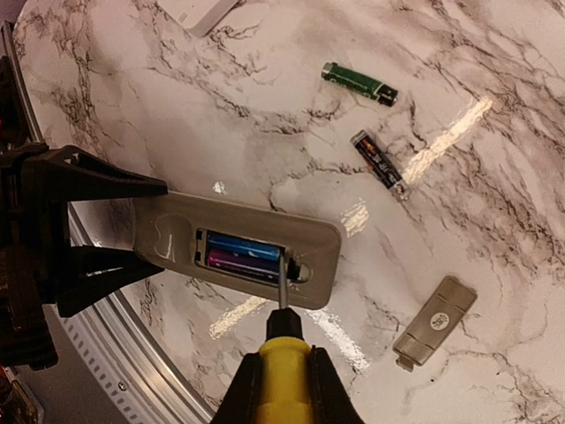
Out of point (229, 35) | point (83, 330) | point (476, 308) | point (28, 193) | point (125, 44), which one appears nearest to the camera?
point (28, 193)

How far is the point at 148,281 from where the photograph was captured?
0.712 ft

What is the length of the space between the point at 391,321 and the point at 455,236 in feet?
0.200

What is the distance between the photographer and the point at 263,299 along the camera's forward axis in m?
0.186

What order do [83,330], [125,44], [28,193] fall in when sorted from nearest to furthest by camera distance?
[28,193], [125,44], [83,330]

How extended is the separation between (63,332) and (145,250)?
0.727 feet

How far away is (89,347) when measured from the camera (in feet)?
0.849

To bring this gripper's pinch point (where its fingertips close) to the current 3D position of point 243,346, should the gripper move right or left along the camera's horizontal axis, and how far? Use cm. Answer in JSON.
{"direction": "left", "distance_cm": 2.5}

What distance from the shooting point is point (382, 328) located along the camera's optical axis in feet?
0.531

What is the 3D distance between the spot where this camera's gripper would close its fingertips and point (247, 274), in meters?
0.074

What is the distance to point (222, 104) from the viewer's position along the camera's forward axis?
0.184 m

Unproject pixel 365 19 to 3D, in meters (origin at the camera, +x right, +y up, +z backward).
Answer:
(0.053, 0.111, -0.149)

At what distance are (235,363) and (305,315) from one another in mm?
69

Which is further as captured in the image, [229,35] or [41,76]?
[41,76]

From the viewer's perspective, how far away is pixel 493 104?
131mm

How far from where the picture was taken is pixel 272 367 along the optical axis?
0.083 metres

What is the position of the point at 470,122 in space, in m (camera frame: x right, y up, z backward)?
(0.105, 0.047, -0.137)

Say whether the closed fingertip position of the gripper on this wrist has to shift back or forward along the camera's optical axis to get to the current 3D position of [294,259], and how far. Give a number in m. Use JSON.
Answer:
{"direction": "forward", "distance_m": 0.062}

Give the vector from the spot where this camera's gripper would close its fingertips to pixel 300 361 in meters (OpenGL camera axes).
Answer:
(0.005, 0.005, 0.009)

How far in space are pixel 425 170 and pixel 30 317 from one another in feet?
0.609

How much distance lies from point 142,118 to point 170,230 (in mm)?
94

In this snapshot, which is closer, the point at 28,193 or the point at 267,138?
the point at 28,193

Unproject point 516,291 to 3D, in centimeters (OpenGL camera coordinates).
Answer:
(13.8, -4.7, -13.3)

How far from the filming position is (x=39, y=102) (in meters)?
0.264

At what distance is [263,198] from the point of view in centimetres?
18.0

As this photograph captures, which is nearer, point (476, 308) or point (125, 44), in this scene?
point (476, 308)
